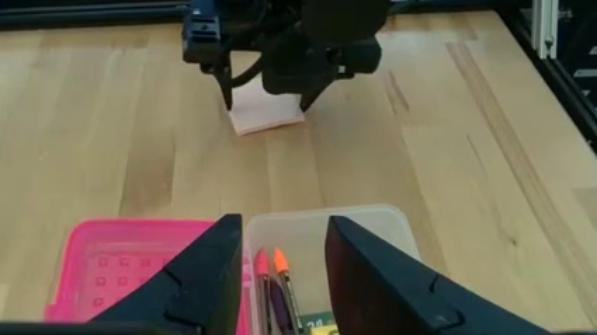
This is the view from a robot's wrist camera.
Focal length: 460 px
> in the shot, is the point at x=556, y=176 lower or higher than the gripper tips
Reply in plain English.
In the shot, the point at x=556, y=176 appears higher than the gripper tips.
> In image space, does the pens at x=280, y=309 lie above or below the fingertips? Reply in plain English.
The pens at x=280, y=309 appears below the fingertips in the frame.
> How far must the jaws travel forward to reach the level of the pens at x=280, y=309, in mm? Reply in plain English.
The remaining forward travel before the fingers are even with the pens at x=280, y=309 is 192 mm.
